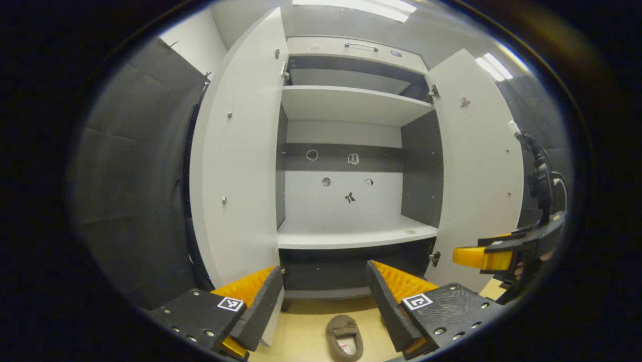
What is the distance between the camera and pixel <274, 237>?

about 344 millimeters

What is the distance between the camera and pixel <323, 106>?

about 491 millimeters

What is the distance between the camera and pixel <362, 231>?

about 447 millimeters

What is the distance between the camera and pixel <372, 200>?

about 614 millimeters

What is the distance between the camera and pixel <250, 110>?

about 201 millimeters

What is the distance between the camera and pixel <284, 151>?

about 567 millimeters

